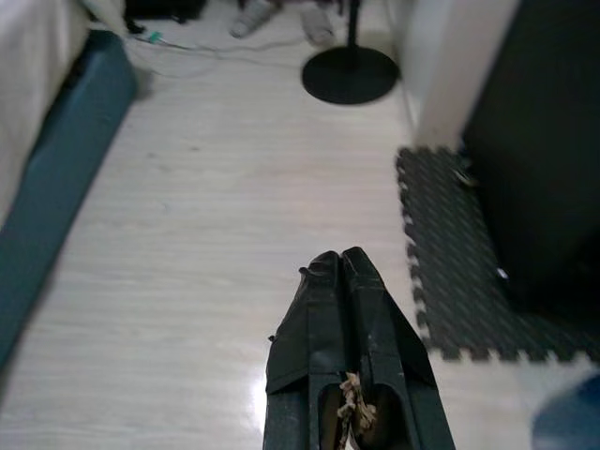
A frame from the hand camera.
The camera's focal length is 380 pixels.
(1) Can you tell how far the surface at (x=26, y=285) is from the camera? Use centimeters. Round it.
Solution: 85 cm.
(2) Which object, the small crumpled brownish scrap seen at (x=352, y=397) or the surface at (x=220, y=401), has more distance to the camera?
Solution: The surface at (x=220, y=401).
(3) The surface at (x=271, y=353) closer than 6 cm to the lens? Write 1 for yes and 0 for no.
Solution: 0
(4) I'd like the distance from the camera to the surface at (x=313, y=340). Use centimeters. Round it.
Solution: 7 cm.
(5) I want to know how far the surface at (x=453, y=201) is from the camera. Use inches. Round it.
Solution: 38 in.
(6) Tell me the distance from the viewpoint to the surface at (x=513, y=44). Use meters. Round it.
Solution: 0.79 m.
